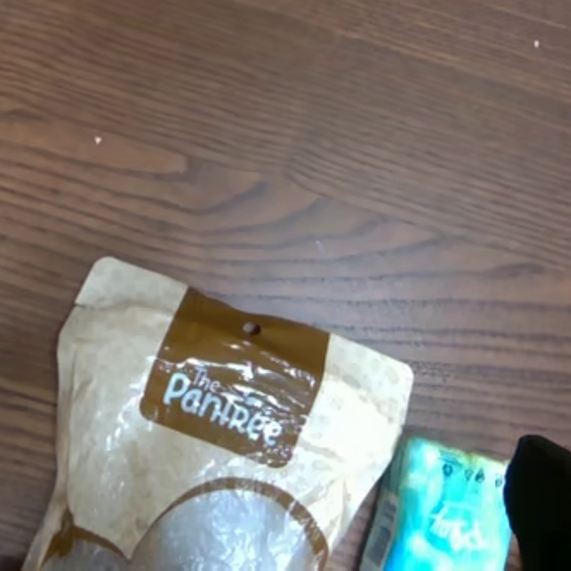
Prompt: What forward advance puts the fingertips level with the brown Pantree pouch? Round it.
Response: 11 cm

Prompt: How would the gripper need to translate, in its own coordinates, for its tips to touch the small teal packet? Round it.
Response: right by 9 cm; down by 13 cm; forward by 9 cm

